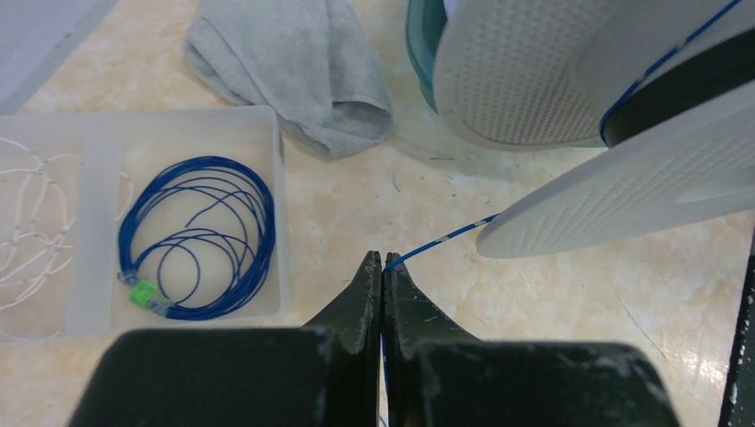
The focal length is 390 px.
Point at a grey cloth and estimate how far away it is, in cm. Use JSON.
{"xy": [279, 52], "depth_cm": 34.7}
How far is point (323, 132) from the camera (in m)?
0.35
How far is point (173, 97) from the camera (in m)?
0.37
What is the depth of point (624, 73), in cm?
13.4
